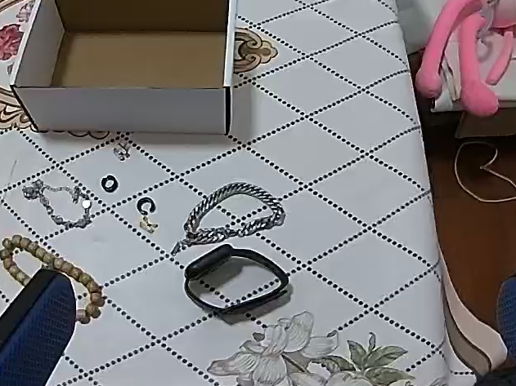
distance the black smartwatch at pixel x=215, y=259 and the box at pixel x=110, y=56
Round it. I get 22 centimeters.
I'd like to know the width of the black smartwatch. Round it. It measures about 7 centimeters.
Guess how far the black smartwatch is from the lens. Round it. I'd say 37 centimeters.
